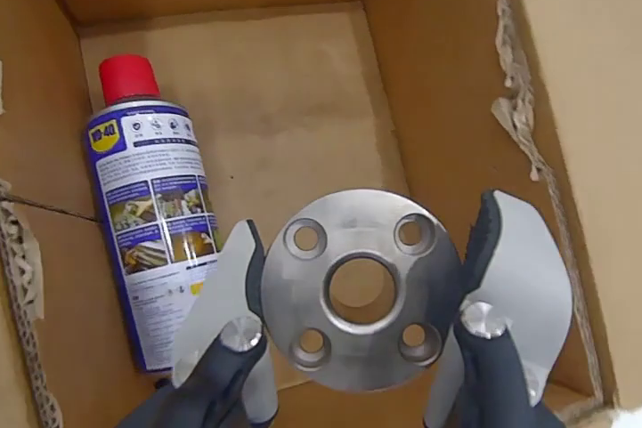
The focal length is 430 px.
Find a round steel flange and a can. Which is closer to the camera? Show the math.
Round steel flange: at (353, 351), depth ~ 10.8 cm
Can: at (148, 175), depth ~ 23.7 cm
Compare the depths: 10.8 < 23.7
Closer: round steel flange
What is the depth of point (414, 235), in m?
0.11
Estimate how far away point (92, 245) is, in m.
0.23
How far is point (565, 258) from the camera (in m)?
0.20
